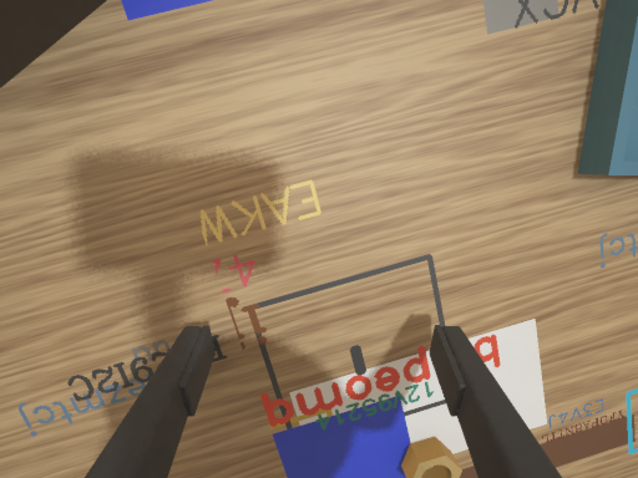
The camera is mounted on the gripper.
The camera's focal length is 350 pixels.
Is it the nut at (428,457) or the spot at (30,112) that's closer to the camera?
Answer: the spot at (30,112)
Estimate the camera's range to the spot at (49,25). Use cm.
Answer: 9.5 centimeters
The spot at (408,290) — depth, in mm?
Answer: 132 millimeters
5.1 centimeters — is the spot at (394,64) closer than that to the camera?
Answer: no
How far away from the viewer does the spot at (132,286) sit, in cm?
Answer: 12.0 centimeters
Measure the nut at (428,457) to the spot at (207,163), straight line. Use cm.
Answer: 13.9 centimeters
